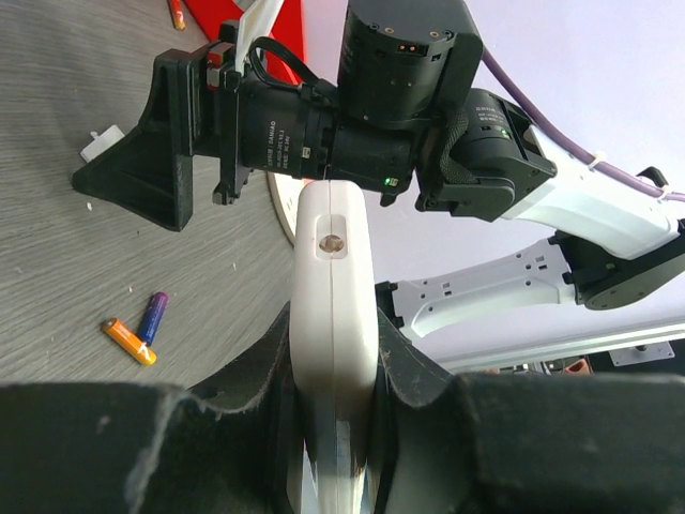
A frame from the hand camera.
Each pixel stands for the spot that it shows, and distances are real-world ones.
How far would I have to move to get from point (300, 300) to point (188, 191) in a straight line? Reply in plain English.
The distance from point (300, 300) to point (188, 191) is 19.8cm.
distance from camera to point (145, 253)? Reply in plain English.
The estimated depth of point (145, 253) from the camera is 31.7cm.
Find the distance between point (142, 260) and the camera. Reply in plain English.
Point (142, 260) has a depth from the camera of 31.4cm.
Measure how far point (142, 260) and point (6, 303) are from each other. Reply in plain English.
As the crow flies, point (142, 260) to point (6, 303) is 10.8cm.
